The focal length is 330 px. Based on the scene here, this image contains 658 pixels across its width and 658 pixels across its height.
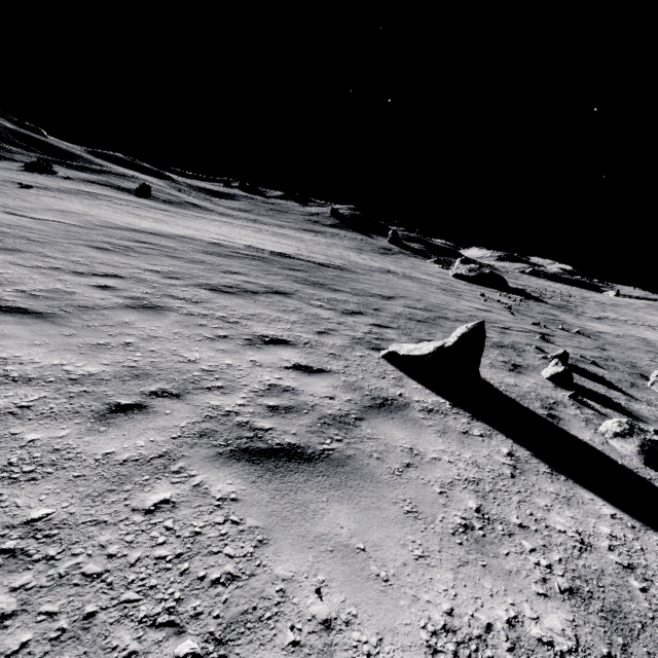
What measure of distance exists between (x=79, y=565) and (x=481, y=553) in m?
2.38

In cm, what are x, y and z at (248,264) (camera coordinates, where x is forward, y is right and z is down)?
(1258, -309, -246)

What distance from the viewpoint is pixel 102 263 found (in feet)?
24.9

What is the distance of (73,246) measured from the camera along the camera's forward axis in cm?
859

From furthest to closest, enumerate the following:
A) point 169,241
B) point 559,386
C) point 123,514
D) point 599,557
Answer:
point 169,241
point 559,386
point 599,557
point 123,514

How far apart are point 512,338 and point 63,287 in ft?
39.0

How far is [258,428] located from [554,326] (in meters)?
17.7

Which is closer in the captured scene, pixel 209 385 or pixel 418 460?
pixel 418 460

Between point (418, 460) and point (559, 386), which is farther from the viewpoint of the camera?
point (559, 386)

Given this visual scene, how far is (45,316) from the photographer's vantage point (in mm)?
4188

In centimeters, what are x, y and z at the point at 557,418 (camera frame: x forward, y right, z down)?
(518, 360, 142)

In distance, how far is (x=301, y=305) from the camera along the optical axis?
8.36m

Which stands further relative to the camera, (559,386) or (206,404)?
(559,386)

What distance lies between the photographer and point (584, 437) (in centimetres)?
472

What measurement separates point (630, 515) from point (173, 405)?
4438mm

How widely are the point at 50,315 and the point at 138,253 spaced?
20.4ft

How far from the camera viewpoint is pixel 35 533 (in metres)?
1.68

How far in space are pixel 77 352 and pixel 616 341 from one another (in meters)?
20.8

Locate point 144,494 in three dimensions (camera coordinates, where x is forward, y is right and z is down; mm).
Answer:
(2055, -1153, 1031)

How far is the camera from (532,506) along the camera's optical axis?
290cm

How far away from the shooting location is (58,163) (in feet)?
149

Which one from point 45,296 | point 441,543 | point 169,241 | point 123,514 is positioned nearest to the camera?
point 123,514

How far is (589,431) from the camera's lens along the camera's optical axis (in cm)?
501
